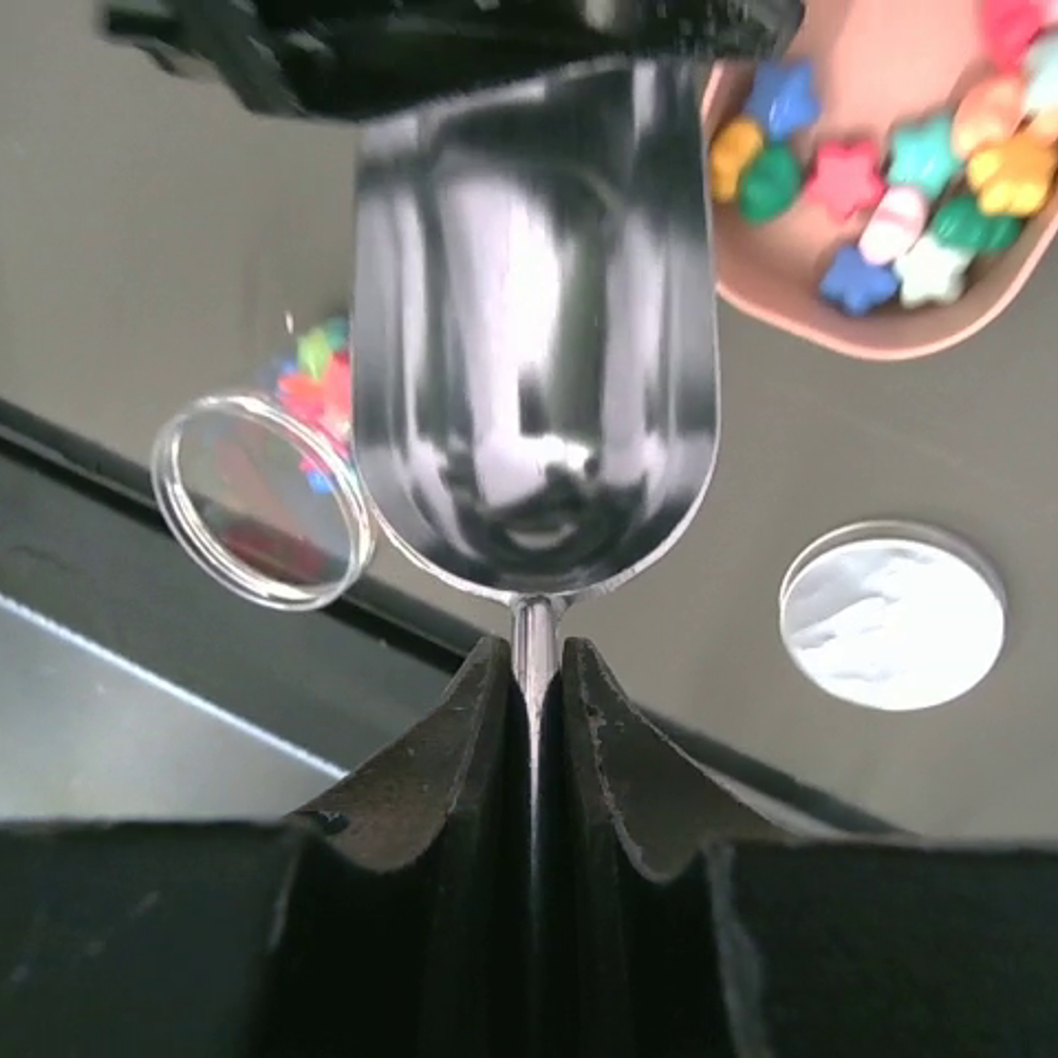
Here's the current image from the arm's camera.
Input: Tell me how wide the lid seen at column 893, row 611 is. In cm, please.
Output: 8.4 cm or so.
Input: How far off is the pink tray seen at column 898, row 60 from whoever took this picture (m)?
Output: Depth: 0.251 m.
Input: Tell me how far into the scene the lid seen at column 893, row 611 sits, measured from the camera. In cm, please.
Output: Around 34.1 cm.
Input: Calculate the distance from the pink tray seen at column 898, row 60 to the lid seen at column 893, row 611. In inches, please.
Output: 7.7 in or so.
